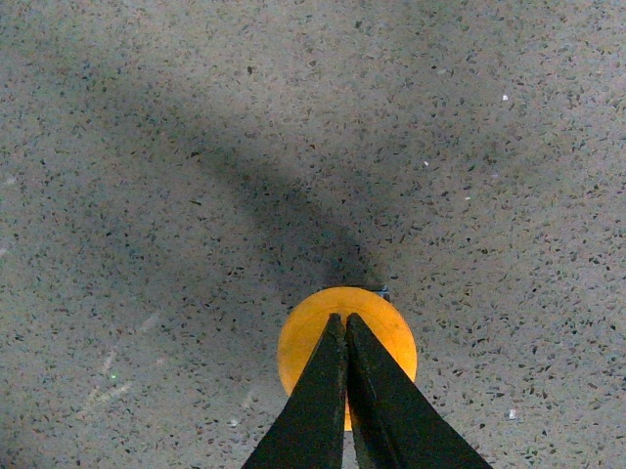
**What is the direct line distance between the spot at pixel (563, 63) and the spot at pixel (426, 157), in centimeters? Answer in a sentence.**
From the spot at pixel (563, 63) to the spot at pixel (426, 157) it is 6.9 centimeters.

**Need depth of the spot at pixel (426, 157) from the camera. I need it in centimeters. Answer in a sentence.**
The distance between the lens and the spot at pixel (426, 157) is 16.6 centimeters.

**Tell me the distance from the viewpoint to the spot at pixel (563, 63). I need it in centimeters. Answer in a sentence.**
The depth of the spot at pixel (563, 63) is 16.3 centimeters.

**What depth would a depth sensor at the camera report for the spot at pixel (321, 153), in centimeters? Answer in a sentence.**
From where the picture was taken, the spot at pixel (321, 153) is about 17.2 centimeters away.

